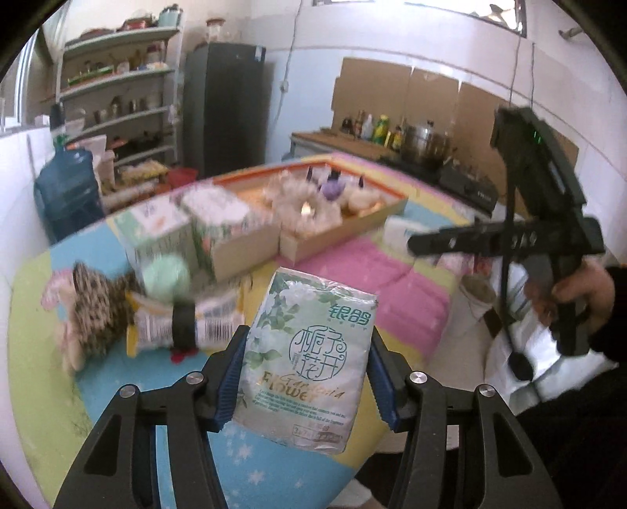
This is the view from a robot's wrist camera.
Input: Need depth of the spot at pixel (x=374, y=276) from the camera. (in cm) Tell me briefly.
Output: 29.2 cm.
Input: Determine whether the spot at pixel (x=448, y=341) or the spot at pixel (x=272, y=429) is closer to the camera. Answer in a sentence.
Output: The spot at pixel (x=272, y=429) is closer.
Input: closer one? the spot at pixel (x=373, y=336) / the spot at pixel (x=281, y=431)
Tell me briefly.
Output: Should be the spot at pixel (x=281, y=431).
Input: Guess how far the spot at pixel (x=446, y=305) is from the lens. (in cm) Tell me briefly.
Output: Estimated at 27.2 cm.
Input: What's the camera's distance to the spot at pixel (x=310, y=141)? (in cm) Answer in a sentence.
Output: The spot at pixel (x=310, y=141) sits about 126.8 cm away.
